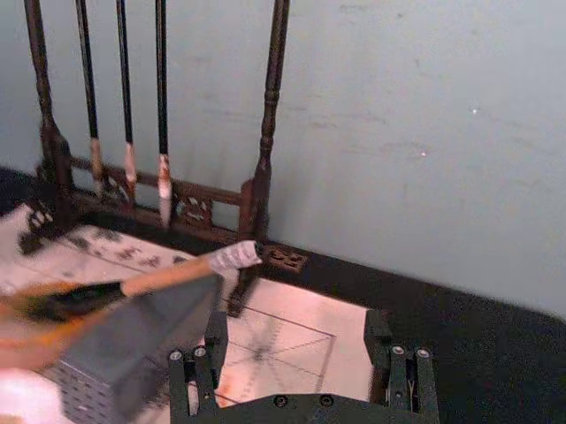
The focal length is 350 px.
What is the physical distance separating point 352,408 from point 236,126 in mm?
391

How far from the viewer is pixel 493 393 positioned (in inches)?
11.69

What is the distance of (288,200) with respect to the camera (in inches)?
18.06

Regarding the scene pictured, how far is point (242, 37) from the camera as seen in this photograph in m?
0.400

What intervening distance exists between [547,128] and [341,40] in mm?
223

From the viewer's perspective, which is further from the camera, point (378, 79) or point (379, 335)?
point (378, 79)

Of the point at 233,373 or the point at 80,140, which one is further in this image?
the point at 80,140

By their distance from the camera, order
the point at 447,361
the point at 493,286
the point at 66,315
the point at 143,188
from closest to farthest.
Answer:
the point at 66,315 → the point at 447,361 → the point at 493,286 → the point at 143,188

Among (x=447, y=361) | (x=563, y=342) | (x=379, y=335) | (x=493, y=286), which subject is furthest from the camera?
(x=493, y=286)

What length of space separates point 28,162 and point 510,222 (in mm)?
723

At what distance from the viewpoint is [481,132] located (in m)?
0.357

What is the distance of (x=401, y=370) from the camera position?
12.8 cm

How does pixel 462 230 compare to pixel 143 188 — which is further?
pixel 143 188

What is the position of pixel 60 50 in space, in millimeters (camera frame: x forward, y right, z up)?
(484, -309, 227)

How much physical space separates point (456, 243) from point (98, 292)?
0.376 metres

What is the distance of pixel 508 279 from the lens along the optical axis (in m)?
0.405

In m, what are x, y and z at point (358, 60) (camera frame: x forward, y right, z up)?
(0.368, 0.083, 0.162)

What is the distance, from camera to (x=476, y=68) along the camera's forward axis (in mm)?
338

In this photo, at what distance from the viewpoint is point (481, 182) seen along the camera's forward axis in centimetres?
37.5

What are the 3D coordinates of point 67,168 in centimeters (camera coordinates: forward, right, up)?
(39.5, -24.4, 5.0)

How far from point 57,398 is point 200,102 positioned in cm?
34.6

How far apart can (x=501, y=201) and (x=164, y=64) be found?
0.370 metres

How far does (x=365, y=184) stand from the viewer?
0.417 meters
